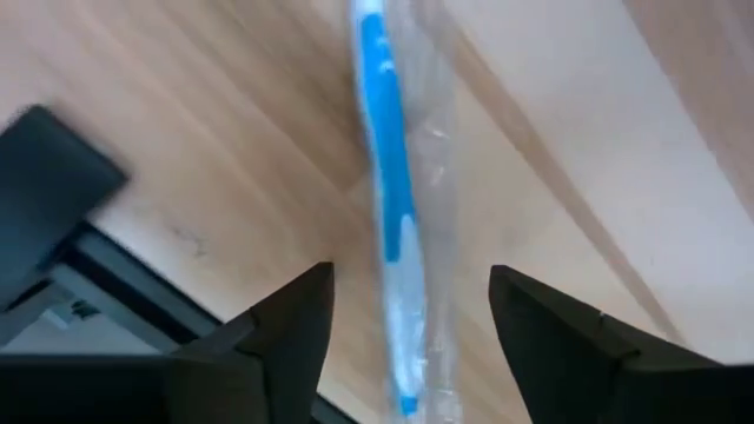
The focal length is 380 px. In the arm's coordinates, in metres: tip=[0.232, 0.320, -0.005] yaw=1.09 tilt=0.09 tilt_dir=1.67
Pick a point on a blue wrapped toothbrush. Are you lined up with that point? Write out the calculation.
Blue wrapped toothbrush: at (389, 200)
Spot straight below the gripper: (414, 278)
Gap right in the picture ≈ -0.008 m
Gap up in the picture ≈ 0.025 m
Picture right, in the arm's axes = (cos(yaw), sin(yaw)) = (cos(1.09), sin(1.09)) = (0.462, 0.887)
Picture up, in the arm's axes = (-sin(yaw), cos(yaw)) = (-0.887, 0.462)
Move = gap right × picture right + gap up × picture up = -0.008 × (0.462, 0.887) + 0.025 × (-0.887, 0.462) = (-0.026, 0.004) m
Goal = tip + move = (0.232, 0.320) + (-0.026, 0.004) = (0.206, 0.324) m
Length of the move = √((-0.026)² + 0.004²) = 0.026 m
Lined up (within 0.02 m)? 0.026 ≥ 0.02, so no
